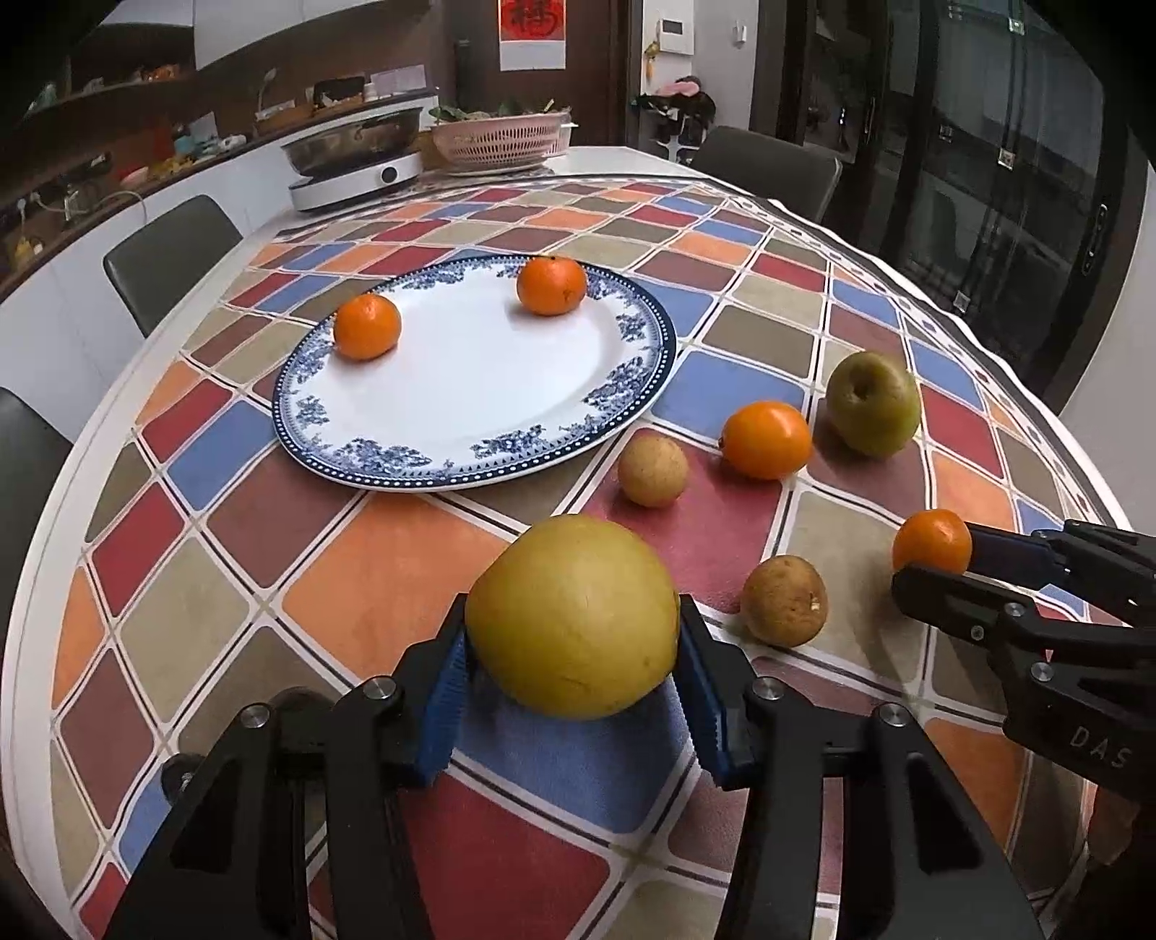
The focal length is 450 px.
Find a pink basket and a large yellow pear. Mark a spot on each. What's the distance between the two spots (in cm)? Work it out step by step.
Pink basket: at (491, 142), depth ≈ 53.0 cm
Large yellow pear: at (571, 621), depth ≈ 8.4 cm
Difference across the image ≈ 58.7 cm
Depth difference = 53.0 − 8.4 = 44.6 cm
Straight-line distance = √(difference across the image² + depth difference²) = √(58.7² + 44.6²) = 73.7 cm
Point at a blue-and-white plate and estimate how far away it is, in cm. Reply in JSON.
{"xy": [488, 390], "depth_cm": 20.5}
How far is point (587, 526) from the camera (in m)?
0.098
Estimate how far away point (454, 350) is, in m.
0.229
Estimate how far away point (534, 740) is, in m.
0.112
